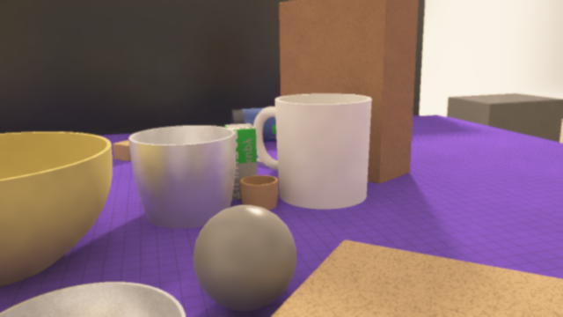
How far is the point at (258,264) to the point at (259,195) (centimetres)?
Roughly 17.8 cm.
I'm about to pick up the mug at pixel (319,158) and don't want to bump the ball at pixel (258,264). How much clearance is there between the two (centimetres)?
Roughly 13.5 cm.
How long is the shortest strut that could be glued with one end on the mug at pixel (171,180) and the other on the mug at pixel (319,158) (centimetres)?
Roughly 4.2 cm.
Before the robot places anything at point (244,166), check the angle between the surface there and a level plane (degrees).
Roughly 90°.
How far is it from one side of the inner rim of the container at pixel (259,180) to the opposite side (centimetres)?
Roughly 2.9 cm.
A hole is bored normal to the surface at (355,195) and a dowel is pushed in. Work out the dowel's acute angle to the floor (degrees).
Roughly 2°.
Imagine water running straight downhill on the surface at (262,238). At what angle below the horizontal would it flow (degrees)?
Roughly 50°.
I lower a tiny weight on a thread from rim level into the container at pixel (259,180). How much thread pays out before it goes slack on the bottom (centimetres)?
Roughly 1.8 cm.
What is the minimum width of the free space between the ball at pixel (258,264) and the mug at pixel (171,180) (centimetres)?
Roughly 9.1 cm.
